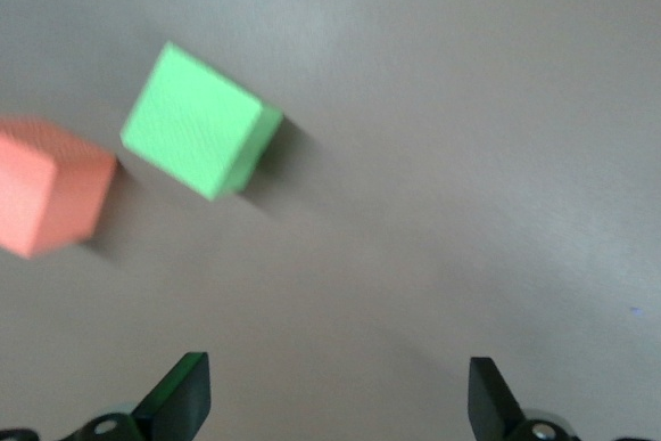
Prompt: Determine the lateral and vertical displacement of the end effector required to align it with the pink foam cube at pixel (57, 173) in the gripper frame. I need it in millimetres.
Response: left by 171, up by 76

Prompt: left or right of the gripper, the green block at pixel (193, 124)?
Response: left

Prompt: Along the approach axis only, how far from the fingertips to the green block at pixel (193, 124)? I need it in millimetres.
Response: 89

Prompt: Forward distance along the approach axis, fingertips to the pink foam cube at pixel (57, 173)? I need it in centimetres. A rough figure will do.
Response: 10

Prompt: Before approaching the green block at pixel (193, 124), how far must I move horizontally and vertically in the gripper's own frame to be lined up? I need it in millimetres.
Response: left by 86, up by 103

